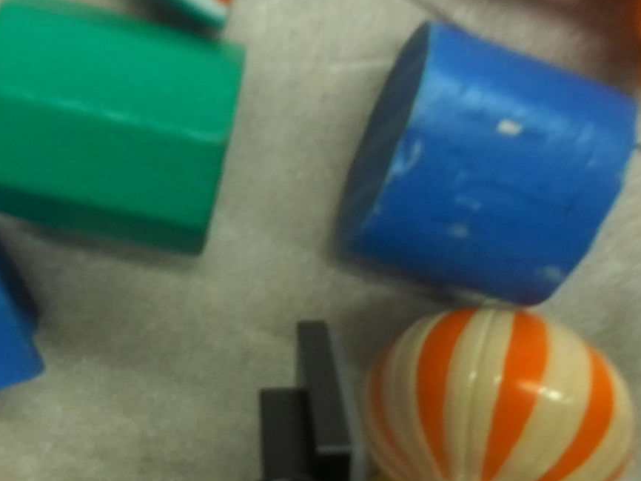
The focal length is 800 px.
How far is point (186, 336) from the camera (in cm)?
18.7
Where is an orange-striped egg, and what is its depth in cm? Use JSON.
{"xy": [499, 408], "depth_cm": 14.4}
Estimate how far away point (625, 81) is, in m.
0.16
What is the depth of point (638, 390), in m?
0.19
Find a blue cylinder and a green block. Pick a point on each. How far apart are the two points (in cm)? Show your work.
Blue cylinder: at (491, 162), depth ~ 13.4 cm
Green block: at (107, 126), depth ~ 12.5 cm
Offset in the image plane ~ 6.3 cm
Depth offset = 13.4 - 12.5 = 0.9 cm
Total distance = sqrt(offset in the image plane**2 + depth offset**2) = sqrt(6.3**2 + 0.9**2) = 6.4 cm
